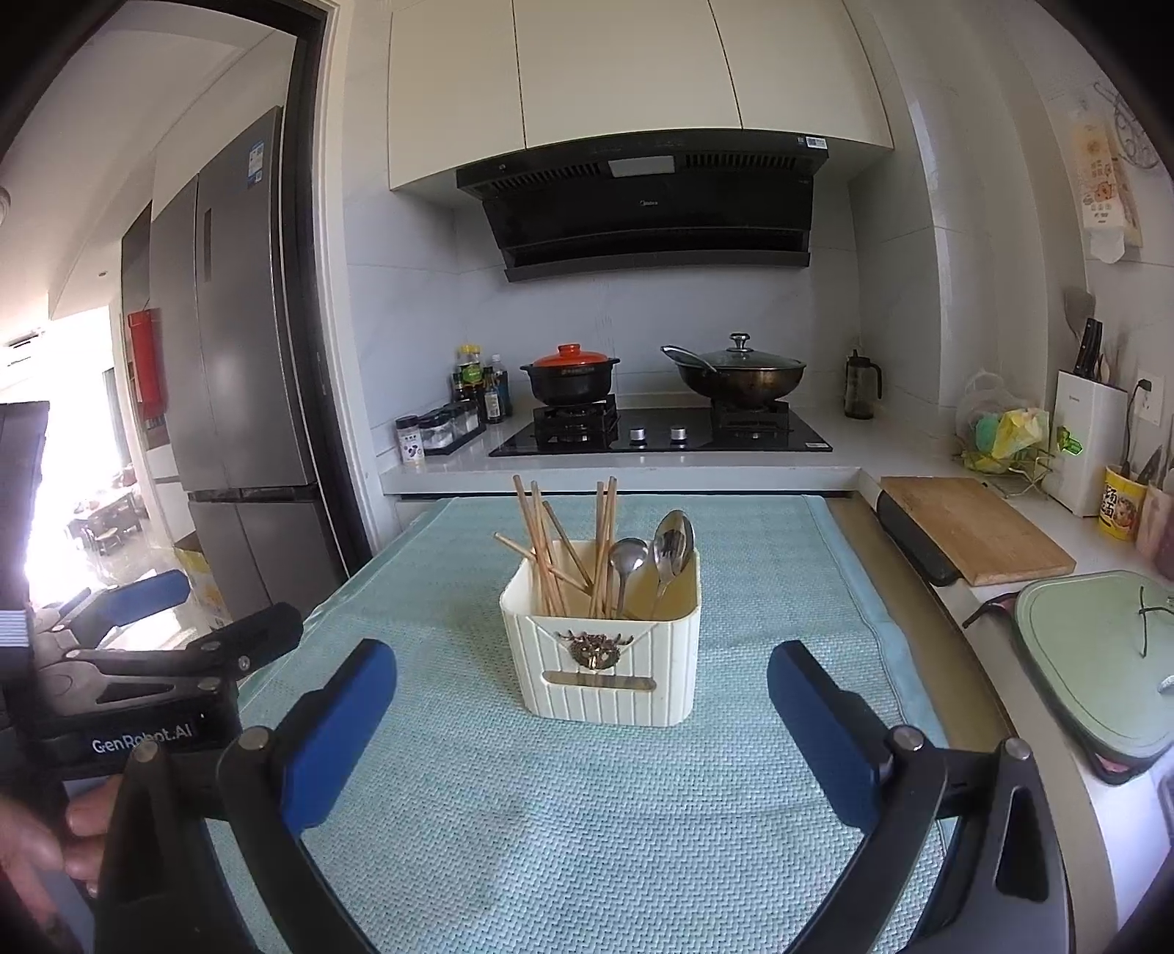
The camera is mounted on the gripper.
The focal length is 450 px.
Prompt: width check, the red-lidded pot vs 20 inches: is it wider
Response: no

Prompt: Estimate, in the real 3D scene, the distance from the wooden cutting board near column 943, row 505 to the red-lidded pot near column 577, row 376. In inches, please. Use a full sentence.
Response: Measured in 3D, the distance from the wooden cutting board near column 943, row 505 to the red-lidded pot near column 577, row 376 is 32 inches.

